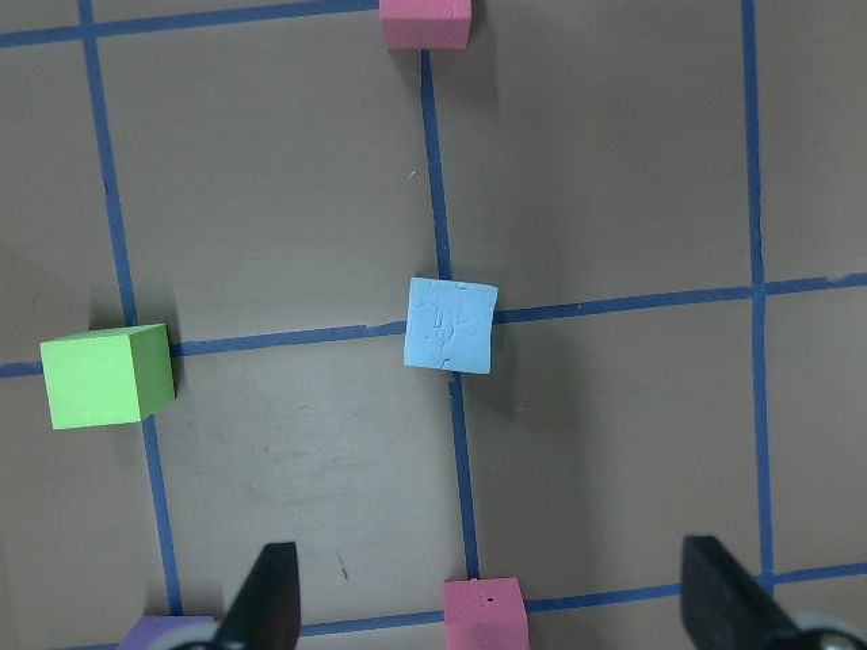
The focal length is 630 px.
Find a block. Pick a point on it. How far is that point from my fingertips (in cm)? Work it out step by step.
Where the fingertips would meet: pixel (485, 552), depth ~ 16.0 cm
Block: pixel (106, 375), depth ~ 41.9 cm
Ahead = object depth - fingertip depth = 41.9 - 16.0 = 25.9 cm
Right of the fingertips ~ -23.3 cm
Down from the fingertips ~ -2.5 cm
Total distance = sqrt(ahead**2 + right**2 + down**2) = sqrt(25.9**2 + (-23.3)**2 + (-2.5)**2) = 34.9 cm
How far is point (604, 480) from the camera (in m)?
0.50
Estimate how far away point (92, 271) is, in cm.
47.1
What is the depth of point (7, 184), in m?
0.46
